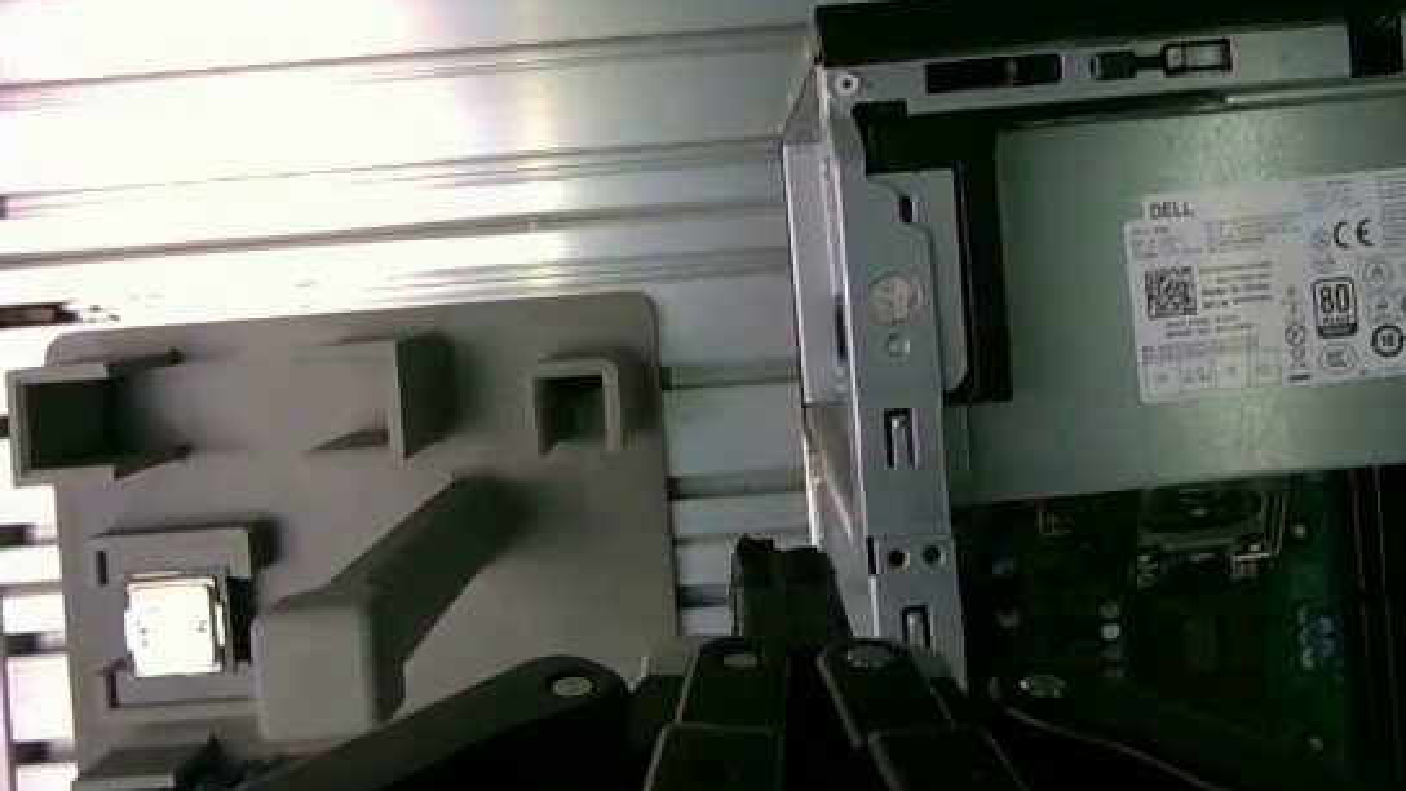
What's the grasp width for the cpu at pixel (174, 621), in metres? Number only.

0.035

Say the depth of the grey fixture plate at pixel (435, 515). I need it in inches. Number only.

12.2

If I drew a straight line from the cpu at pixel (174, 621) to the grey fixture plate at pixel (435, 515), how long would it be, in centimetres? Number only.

11.9

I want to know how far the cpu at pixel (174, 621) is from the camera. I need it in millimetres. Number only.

349

